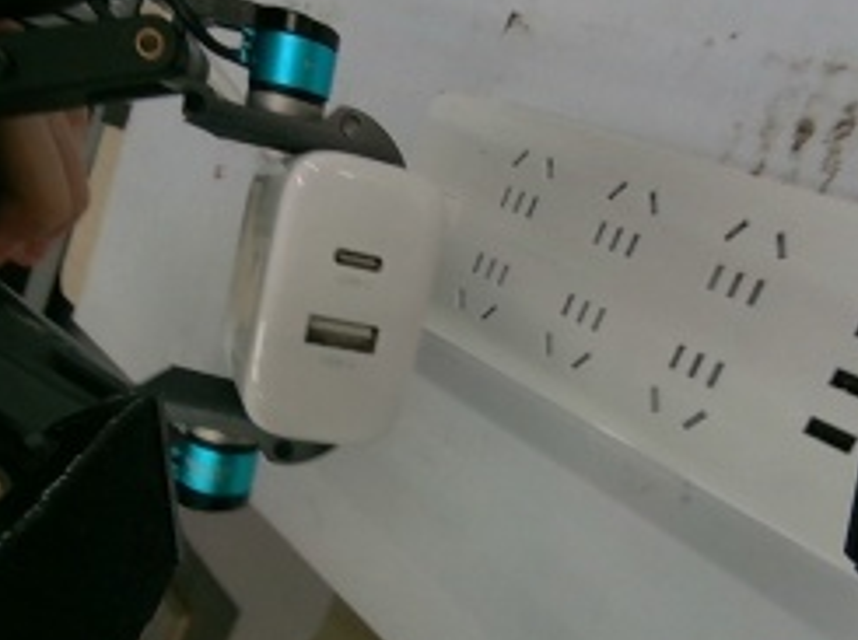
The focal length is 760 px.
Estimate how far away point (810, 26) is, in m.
0.237
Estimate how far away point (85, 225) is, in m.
0.550
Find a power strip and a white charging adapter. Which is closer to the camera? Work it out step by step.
Power strip: at (702, 299), depth ~ 22.1 cm
White charging adapter: at (344, 215), depth ~ 12.2 cm
Comparison: 12.2 < 22.1
Closer: white charging adapter
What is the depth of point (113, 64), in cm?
12.9
